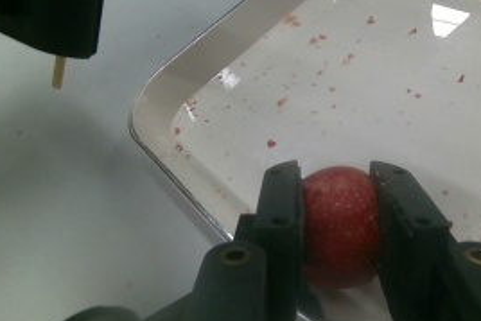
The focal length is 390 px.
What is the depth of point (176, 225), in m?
0.144
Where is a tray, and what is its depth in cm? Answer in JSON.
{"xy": [451, 67], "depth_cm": 14.3}
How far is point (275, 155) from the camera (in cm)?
14.5
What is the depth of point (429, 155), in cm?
12.5
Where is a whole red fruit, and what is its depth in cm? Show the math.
Position in the image: (338, 189)
Edges: (340, 167), (343, 287)
Size in the image = √((343 - 340)² + (287 - 167)²) = 120 px
Real size ≈ 2.7 cm
Distance = focal length · real size / size in the image = 390 · 2.7 / 120 = 8.8 cm
